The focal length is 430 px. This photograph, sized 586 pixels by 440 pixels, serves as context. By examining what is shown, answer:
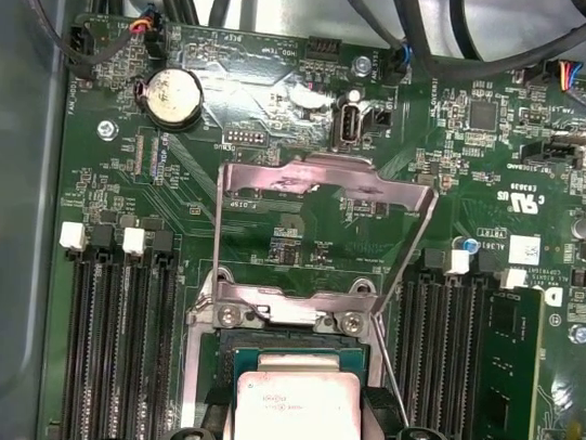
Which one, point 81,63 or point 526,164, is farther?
point 526,164

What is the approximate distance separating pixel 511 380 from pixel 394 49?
125mm

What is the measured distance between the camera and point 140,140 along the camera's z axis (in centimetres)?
16.1

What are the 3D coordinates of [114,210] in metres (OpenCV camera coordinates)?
(-0.068, -0.003, 0.159)

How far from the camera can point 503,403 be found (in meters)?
0.15

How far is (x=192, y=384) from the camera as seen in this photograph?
0.16 meters

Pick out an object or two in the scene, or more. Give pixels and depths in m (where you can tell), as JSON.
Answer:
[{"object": "raised metal load plate", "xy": [324, 183]}, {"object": "cpu", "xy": [294, 425], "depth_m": 0.141}]

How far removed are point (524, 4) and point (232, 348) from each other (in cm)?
19.6

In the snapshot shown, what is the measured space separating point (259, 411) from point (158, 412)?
0.142 feet

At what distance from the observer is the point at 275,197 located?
167 millimetres

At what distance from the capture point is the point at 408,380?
0.551 ft

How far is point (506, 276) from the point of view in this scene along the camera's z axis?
6.19 inches

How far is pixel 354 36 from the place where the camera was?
187mm

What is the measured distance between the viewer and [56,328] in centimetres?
15.2

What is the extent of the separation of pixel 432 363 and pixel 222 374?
8.3cm

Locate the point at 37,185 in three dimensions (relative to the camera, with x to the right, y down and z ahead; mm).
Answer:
(-90, -12, 147)

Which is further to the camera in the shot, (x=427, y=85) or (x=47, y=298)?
(x=427, y=85)
